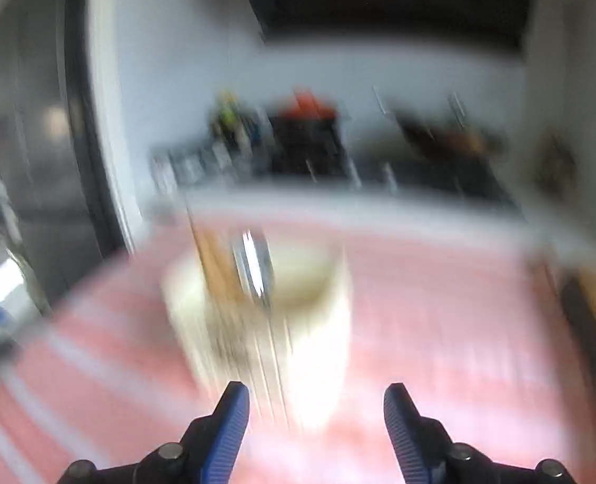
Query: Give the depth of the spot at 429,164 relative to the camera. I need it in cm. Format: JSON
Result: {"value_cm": 79.1}
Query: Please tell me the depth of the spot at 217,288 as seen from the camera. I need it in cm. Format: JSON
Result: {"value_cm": 33.3}
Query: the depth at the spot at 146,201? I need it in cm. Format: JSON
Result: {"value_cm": 85.2}
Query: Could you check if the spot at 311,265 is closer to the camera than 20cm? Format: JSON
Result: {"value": false}
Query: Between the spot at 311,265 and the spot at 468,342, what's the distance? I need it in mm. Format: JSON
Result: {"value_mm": 223}
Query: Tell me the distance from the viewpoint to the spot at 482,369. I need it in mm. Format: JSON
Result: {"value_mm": 315}
